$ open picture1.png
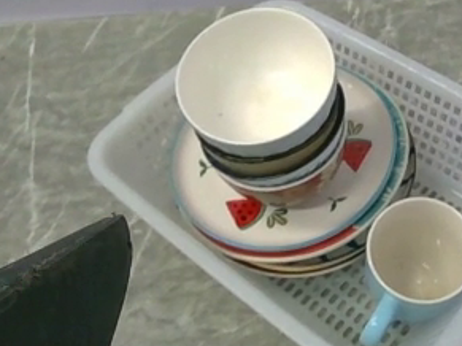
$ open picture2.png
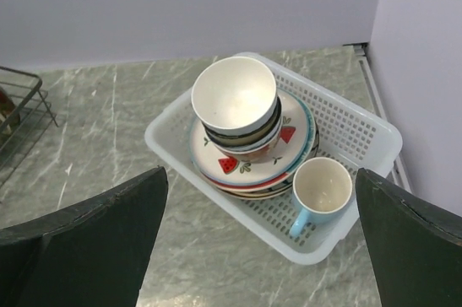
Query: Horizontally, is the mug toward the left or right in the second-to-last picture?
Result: right
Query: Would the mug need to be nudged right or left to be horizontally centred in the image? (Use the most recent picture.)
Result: left
